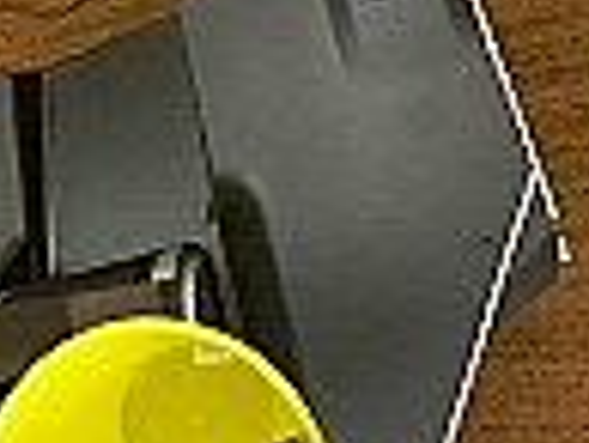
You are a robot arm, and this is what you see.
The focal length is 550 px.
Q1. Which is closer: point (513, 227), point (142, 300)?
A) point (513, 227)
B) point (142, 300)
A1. B

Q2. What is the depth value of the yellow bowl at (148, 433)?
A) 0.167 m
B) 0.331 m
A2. A

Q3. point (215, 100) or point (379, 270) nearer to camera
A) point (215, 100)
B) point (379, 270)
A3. B

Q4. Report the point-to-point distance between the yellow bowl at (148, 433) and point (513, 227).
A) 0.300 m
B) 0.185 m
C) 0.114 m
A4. A

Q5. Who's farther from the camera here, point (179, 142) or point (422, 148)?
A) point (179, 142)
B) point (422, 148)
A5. A

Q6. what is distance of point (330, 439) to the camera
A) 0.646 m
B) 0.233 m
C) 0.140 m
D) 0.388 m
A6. D

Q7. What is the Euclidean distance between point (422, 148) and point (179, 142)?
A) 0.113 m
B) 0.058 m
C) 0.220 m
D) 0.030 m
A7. C

